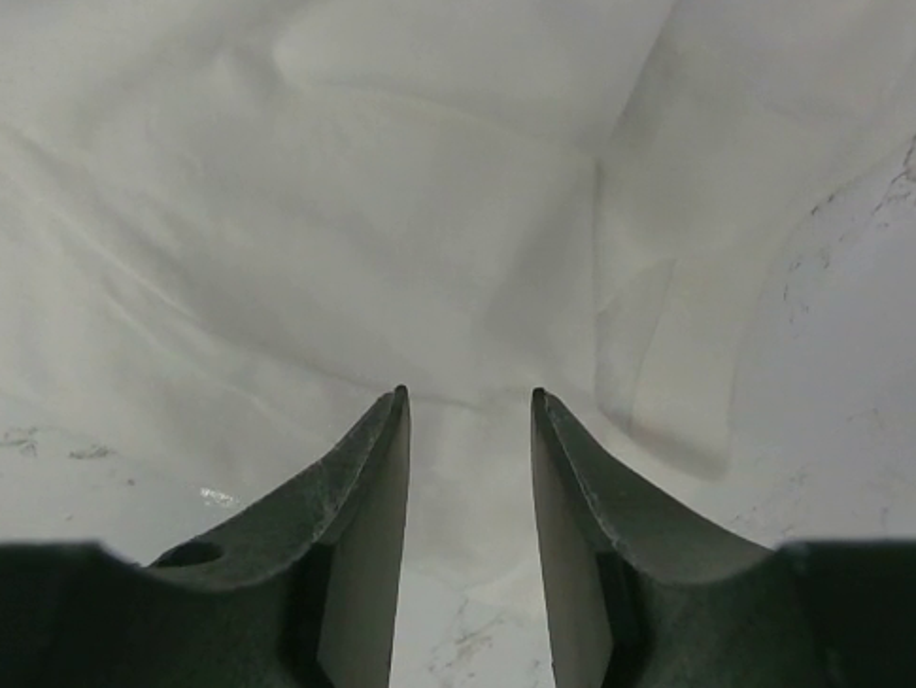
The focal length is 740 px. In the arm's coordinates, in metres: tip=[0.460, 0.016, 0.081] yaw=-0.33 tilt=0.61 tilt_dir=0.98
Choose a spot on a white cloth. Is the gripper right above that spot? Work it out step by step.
White cloth: at (248, 131)
Going straight down, the gripper lands at: (429, 320)
Offset right in the image ≈ -0.045 m
Offset up in the image ≈ 0.053 m
Image right, in the arm's axes = (cos(yaw), sin(yaw)) = (cos(-0.33), sin(-0.33)) = (0.946, -0.324)
Image up, in the arm's axes = (-sin(yaw), cos(yaw)) = (0.324, 0.946)
Move = offset right × image right + offset up × image up = -0.045 × (0.946, -0.324) + 0.053 × (0.324, 0.946) = (-0.025, 0.065) m
Target = tip + move = (0.460, 0.016) + (-0.025, 0.065) = (0.435, 0.081) m
Distance to move = √((-0.025)² + 0.065²) = 0.070 m
Lined up (within 0.02 m)? 0.070 ≥ 0.02, so no
